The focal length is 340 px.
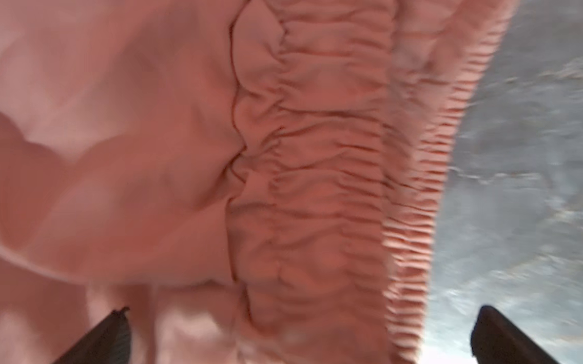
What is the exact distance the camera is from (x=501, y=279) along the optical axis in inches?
5.33

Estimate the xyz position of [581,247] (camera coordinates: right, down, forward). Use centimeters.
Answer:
(10.7, 2.2, 12.9)

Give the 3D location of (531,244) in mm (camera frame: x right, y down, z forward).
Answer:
(90, 21, 131)

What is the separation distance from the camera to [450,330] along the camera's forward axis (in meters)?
0.143

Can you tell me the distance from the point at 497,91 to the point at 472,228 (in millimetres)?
48

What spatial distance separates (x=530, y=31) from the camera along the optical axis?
11.3cm

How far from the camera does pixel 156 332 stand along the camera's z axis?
98 mm

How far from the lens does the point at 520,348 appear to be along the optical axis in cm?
8.0

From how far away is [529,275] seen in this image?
5.26 inches

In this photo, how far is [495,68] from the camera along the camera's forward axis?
0.117 m

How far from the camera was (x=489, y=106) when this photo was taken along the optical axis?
0.396 ft

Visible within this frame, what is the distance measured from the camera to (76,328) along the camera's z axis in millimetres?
111

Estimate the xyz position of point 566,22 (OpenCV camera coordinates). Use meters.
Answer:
(0.095, -0.052, 0.111)
